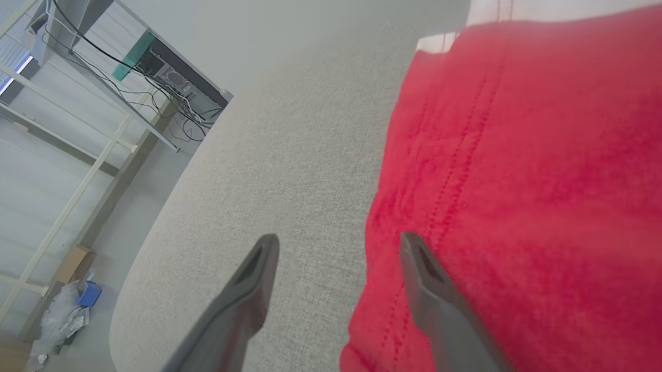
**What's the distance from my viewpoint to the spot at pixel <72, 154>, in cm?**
169.8 cm.

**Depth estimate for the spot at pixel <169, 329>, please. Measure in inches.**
10.2 in.

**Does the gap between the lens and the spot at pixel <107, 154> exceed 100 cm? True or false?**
True.

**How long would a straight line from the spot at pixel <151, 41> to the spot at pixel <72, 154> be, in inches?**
42.8 in.

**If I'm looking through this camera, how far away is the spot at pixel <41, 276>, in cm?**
164.6 cm.

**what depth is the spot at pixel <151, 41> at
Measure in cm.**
109.2 cm.

